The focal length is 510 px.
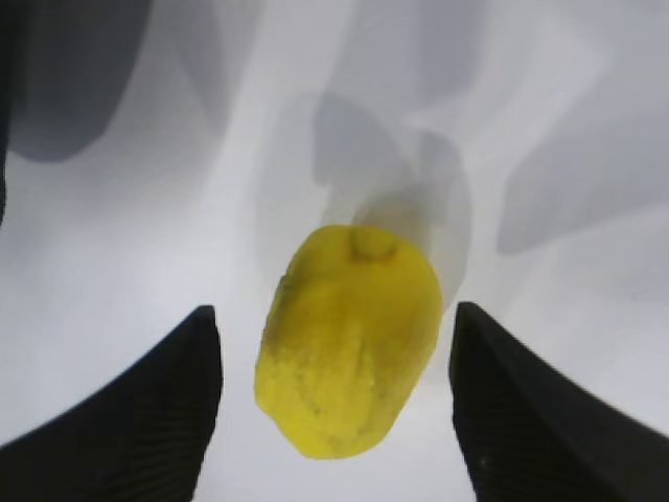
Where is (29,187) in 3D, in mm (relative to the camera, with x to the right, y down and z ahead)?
(-138, -20, 232)

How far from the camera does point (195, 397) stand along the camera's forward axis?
0.328 ft

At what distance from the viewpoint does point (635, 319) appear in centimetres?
14.3

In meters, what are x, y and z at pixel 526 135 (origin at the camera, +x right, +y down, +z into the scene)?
(0.051, -0.026, 0.139)

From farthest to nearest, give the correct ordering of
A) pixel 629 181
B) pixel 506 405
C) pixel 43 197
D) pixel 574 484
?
pixel 43 197 → pixel 629 181 → pixel 506 405 → pixel 574 484

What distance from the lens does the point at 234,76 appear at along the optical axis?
6.74 inches

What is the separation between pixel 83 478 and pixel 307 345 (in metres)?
0.079

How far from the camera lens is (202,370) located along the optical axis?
103mm

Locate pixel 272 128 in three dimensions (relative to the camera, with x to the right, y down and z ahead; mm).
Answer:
(-22, -35, 172)

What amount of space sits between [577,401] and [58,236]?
0.748 feet

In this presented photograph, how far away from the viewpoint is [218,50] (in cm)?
17.1

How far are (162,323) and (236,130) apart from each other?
0.099 meters

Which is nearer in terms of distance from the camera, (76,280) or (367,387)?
(367,387)

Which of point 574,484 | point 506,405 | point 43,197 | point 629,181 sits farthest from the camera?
point 43,197

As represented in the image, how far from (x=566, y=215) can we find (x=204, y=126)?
0.122 metres

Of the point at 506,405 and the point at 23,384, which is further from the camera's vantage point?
the point at 23,384

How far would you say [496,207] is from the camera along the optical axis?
0.148 meters

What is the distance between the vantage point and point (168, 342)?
9.7cm

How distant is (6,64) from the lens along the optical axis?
0.180m

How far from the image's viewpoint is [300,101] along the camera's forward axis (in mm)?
164

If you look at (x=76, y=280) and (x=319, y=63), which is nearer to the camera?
(x=319, y=63)

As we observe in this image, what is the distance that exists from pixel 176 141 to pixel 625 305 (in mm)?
157

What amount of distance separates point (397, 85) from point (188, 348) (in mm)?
95
